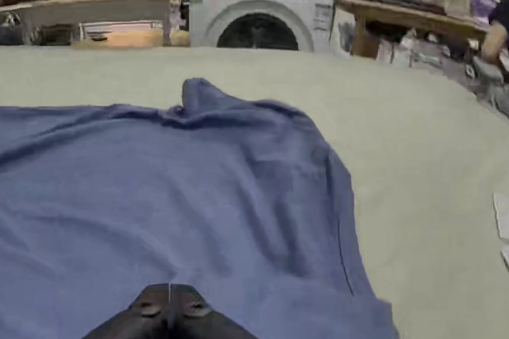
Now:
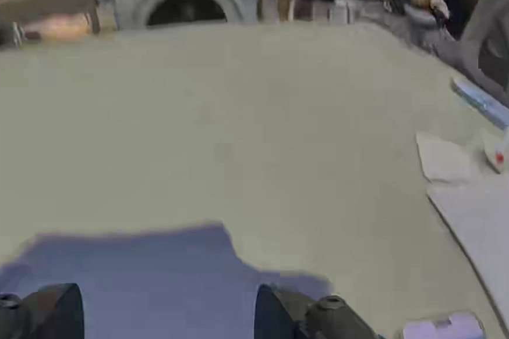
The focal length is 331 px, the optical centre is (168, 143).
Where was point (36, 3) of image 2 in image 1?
[110, 5]
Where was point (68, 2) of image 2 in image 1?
[143, 9]
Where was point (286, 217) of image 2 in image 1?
[384, 264]
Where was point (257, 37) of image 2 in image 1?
[338, 74]
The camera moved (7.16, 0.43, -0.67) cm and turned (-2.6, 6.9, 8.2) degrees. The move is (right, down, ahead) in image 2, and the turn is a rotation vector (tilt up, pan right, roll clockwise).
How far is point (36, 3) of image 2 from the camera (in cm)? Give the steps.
Match in image 1: (110, 5)
Lens distortion: too large to triangulate
Depth ≈ 117.0 cm
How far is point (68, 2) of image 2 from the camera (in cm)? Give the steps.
Match in image 1: (143, 9)
Lens distortion: too large to triangulate
Depth ≈ 122.7 cm
